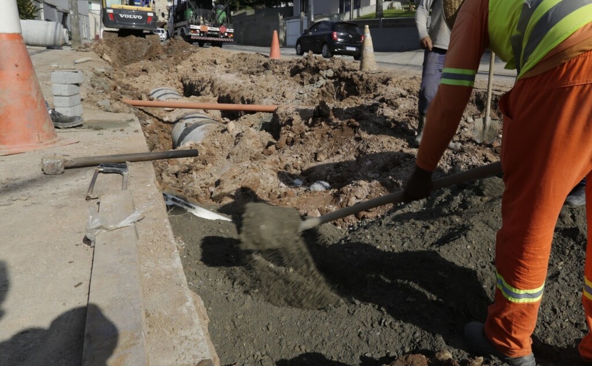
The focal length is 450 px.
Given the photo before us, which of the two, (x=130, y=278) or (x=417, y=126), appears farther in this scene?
(x=417, y=126)

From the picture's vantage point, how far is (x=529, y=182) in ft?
5.82

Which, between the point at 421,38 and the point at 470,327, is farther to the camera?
the point at 421,38

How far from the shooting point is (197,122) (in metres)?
7.28

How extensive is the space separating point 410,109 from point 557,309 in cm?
362

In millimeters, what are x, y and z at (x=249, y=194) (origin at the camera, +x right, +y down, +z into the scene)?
(-502, 128, 4812)

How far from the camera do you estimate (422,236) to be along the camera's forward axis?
10.2 feet

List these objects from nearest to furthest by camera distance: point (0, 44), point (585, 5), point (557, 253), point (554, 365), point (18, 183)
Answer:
point (585, 5) → point (554, 365) → point (557, 253) → point (18, 183) → point (0, 44)

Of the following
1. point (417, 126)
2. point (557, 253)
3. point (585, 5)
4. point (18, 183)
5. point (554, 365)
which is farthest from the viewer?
point (417, 126)

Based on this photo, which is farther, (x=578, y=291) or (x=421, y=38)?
(x=421, y=38)

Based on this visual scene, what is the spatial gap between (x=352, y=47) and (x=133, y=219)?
45.0 feet

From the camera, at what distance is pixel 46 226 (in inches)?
114

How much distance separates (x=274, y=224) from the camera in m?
2.89

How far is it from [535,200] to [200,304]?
1735 mm

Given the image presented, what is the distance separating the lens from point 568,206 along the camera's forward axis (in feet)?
9.34

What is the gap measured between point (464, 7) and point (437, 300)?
5.07ft

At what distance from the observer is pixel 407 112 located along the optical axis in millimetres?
5555

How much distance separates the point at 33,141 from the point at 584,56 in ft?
15.7

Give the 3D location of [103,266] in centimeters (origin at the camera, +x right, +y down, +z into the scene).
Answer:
(-102, 45, 236)

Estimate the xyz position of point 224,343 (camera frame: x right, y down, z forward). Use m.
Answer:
(-0.38, 0.86, 2.39)

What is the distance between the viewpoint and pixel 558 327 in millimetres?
2326

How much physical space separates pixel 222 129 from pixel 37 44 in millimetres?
15006

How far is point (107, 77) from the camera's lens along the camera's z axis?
10.5 meters
